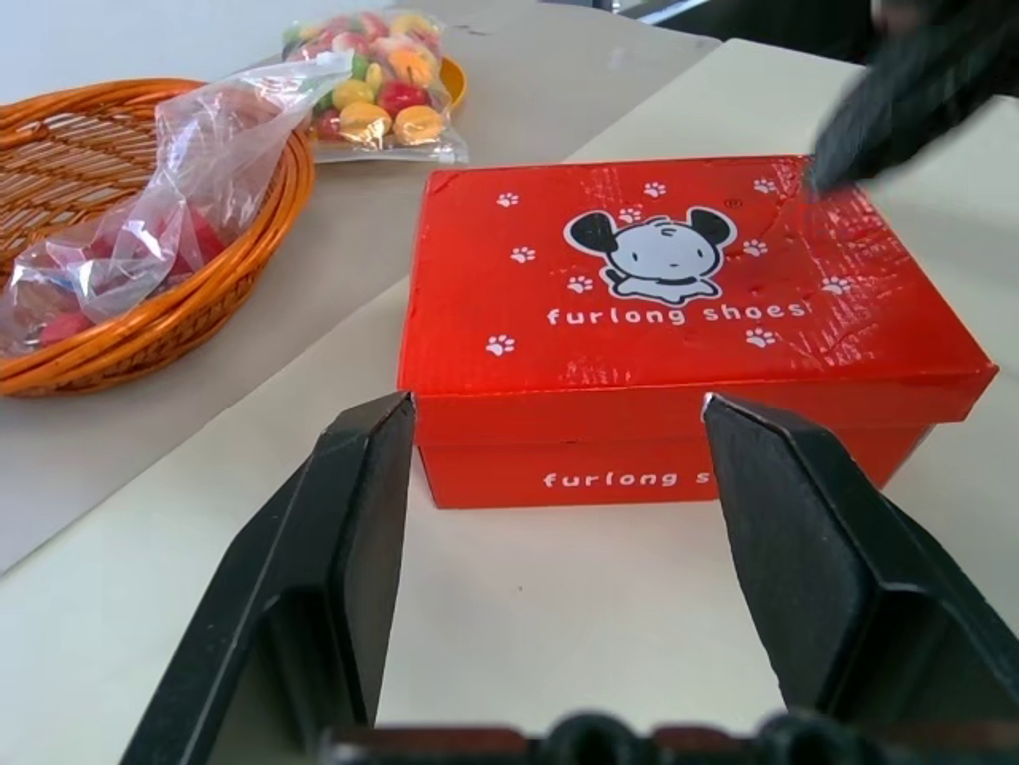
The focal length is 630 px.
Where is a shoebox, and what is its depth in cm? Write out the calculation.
Location: (589, 298)
Opposite edges: (403, 343), (955, 318)
Apparent size = √((955 - 403)² + (343 - 318)²) = 553 px
True size ≈ 18.0 cm
Depth = focal length × true size / apparent size = 630 × 18.0 / 553 = 20.5 cm
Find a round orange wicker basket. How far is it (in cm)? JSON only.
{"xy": [75, 147], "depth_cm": 40.6}
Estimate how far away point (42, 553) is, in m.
0.27
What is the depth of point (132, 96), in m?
0.40
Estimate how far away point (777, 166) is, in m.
0.27
